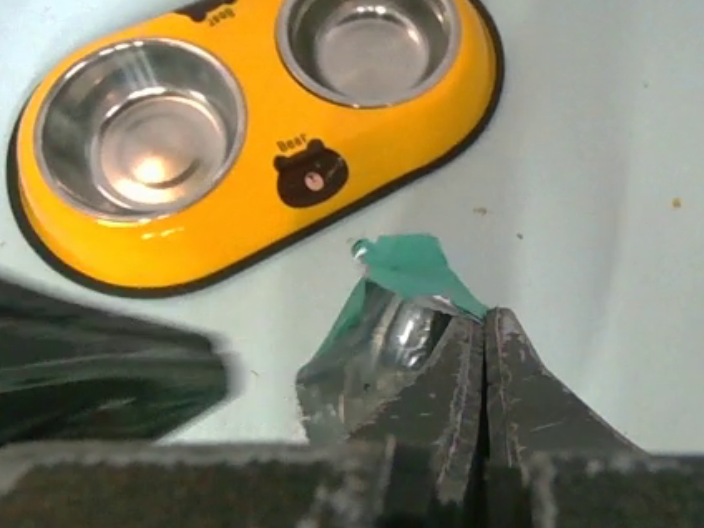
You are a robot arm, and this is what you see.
In camera coordinates, the point at [480, 229] has a depth of 52.2 centimeters.
The estimated depth of the point at [326, 12] from the camera is 56.2 centimeters.
The point at [689, 62] and the point at [480, 229] are 23.4 centimeters apart.
From the viewpoint of this photo, the point at [671, 288] is 49.6 centimeters away.
The 3D distance between the point at [578, 371] and the point at [462, 440] comes to 43.5 centimeters.
From the lens, the point at [462, 440] is about 8.1 centimeters away.
The Euclidean distance from the point at [326, 12] to the point at [671, 288] measures 33.9 centimeters.
Relative to the camera, the point at [324, 181] sits at a depth of 51.1 centimeters.
